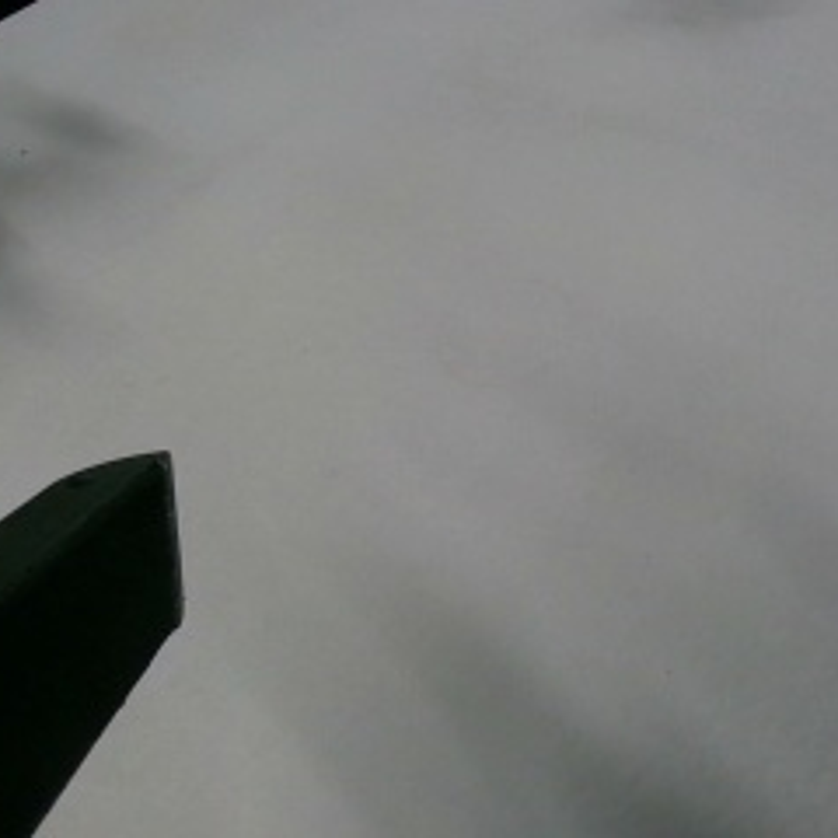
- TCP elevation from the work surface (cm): 5.9
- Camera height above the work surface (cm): 15.1
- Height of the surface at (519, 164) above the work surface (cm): 0.0
